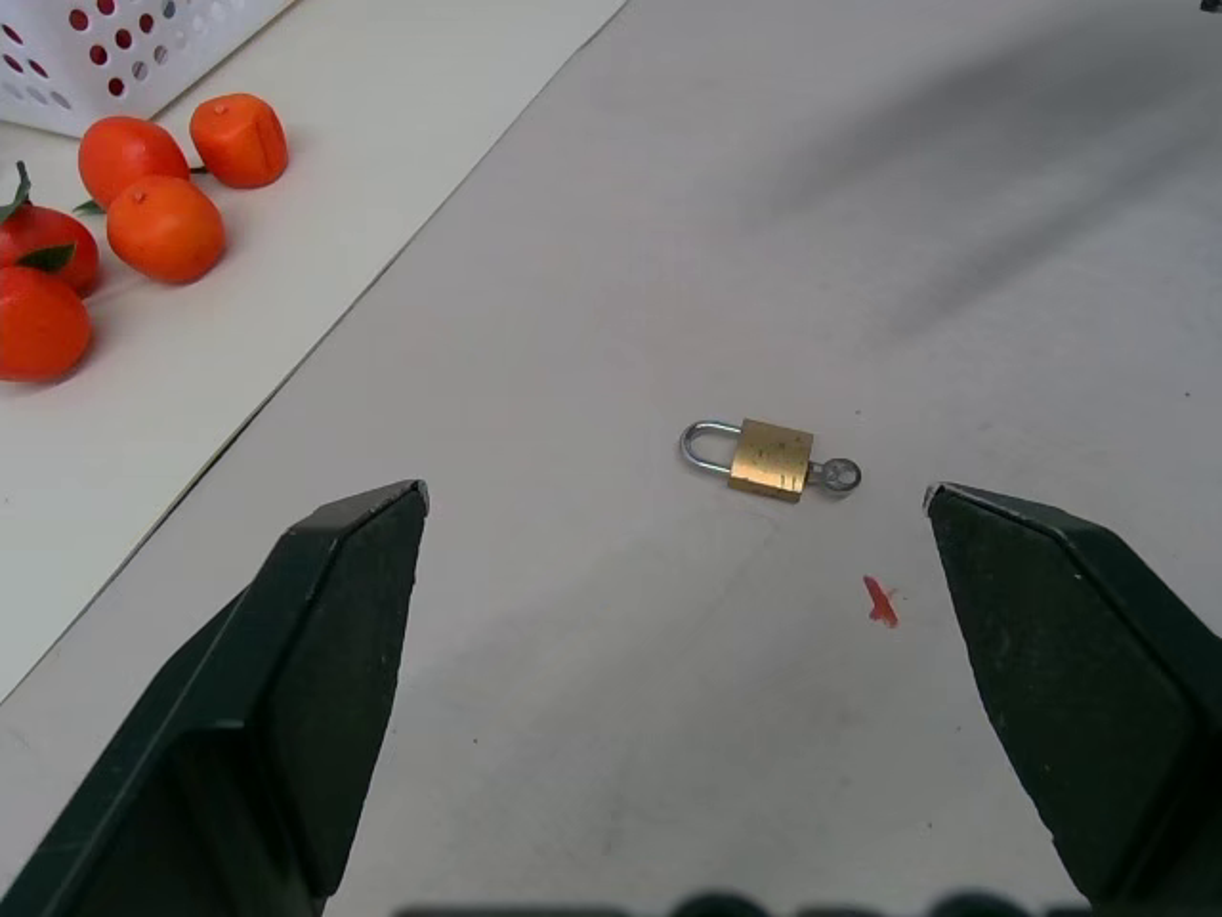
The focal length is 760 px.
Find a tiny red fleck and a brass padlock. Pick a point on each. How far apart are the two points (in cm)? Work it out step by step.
Tiny red fleck: at (881, 612), depth ≈ 19.6 cm
Brass padlock: at (770, 467), depth ≈ 22.1 cm
Difference in the image plane ≈ 4.5 cm
Depth difference = 22.1 - 19.6 = 2.5 cm
Total distance = √(difference in the image plane² + depth difference²) = √(4.5² + 2.5²) = 5.1 cm
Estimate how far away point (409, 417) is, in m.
0.25
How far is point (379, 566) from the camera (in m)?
0.08
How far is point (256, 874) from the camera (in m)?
0.06
